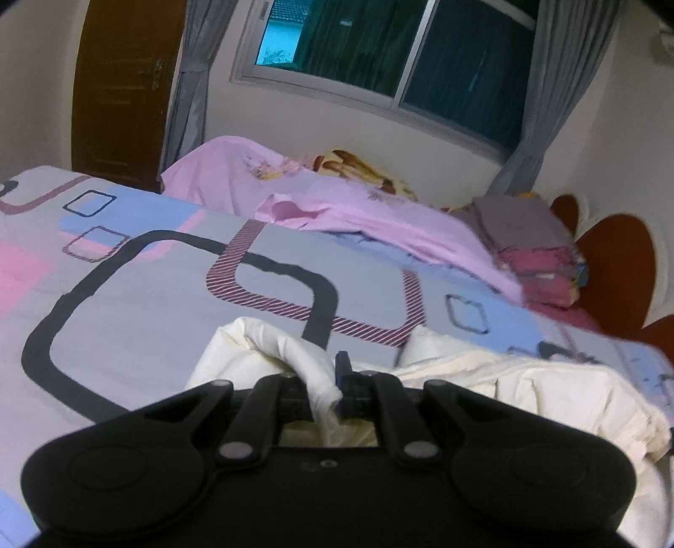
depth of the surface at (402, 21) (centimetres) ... 119
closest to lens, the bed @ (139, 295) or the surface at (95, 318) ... surface at (95, 318)
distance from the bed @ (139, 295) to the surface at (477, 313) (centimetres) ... 44
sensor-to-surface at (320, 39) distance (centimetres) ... 128
